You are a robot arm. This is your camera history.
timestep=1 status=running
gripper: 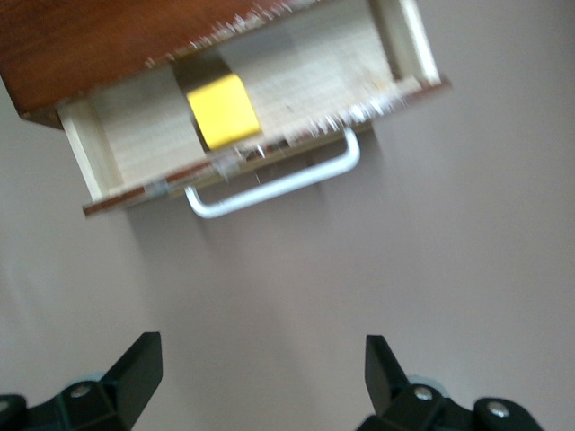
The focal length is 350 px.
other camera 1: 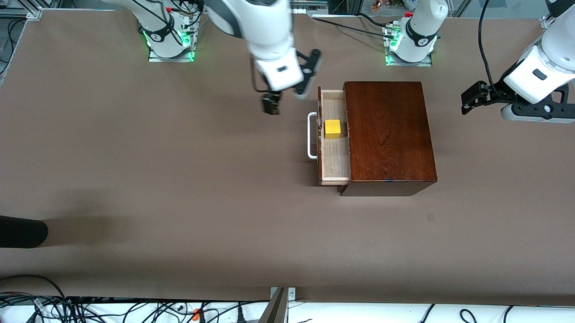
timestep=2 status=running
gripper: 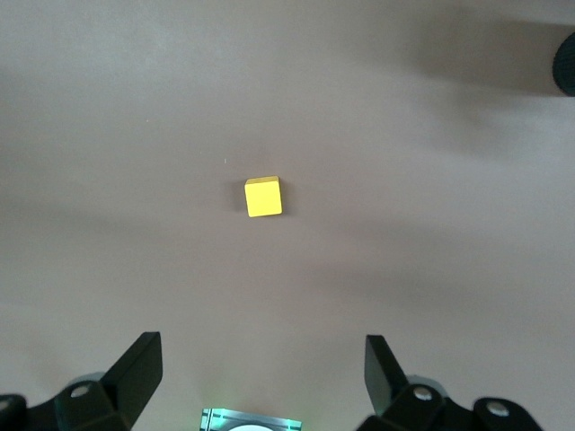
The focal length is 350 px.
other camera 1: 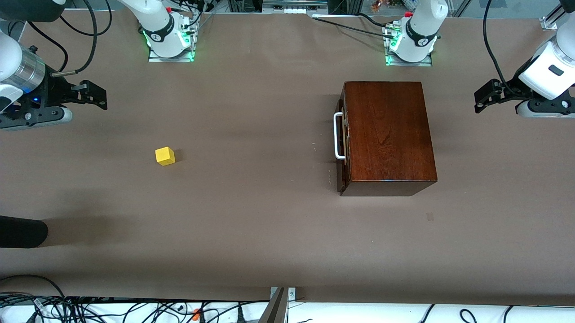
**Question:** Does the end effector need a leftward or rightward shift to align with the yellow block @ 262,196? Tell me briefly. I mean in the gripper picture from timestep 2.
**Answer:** Left, that's it.

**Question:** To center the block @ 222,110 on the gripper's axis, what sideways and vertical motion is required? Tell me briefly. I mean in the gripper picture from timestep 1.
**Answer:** Translate 46 mm to the left and 135 mm up.

